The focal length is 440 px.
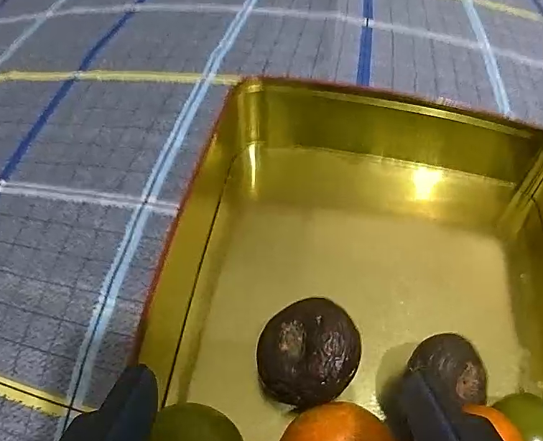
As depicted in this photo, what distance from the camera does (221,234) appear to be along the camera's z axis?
207 mm

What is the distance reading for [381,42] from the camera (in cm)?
31.8

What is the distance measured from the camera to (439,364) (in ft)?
0.46

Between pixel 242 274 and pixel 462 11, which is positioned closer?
pixel 242 274

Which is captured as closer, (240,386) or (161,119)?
(240,386)

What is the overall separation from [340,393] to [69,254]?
0.14 metres

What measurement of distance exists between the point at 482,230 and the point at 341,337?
0.11 metres

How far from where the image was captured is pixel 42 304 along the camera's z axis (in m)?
0.19

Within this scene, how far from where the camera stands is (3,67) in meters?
0.32

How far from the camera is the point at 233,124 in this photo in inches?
8.16

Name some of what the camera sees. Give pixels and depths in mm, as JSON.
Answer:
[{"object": "gold tin", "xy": [530, 228], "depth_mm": 212}]

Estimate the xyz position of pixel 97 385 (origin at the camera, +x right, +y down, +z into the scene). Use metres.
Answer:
(-0.074, 0.068, 0.166)

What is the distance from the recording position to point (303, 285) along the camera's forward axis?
0.19 m

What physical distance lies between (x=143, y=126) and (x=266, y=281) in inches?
5.14

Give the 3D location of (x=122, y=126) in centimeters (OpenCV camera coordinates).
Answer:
(-9.2, -5.9, 25.8)

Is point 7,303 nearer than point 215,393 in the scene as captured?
No

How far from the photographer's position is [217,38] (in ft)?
1.04
